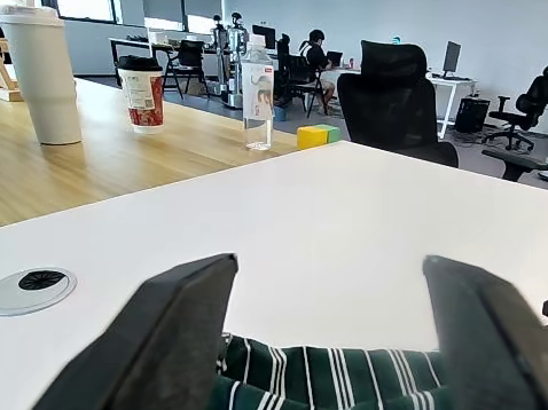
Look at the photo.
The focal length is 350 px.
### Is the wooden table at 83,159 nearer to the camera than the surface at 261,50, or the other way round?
The wooden table at 83,159.

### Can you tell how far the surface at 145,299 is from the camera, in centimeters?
7.1 cm.

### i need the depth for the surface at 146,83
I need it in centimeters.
72.4 cm.

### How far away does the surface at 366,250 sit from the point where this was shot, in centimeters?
35.8 cm.

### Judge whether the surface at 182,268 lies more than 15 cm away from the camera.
No.

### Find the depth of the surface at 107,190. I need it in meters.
0.475 m.

